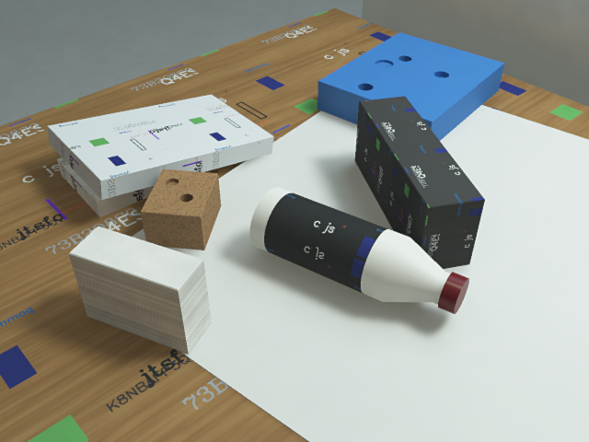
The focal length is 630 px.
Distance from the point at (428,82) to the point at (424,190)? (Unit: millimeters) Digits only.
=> 267
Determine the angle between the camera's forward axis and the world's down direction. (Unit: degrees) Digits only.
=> 51
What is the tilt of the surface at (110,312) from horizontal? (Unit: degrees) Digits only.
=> 90
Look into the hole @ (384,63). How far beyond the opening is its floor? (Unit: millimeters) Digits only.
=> 3
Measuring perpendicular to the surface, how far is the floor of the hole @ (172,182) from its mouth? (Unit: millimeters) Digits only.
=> 4
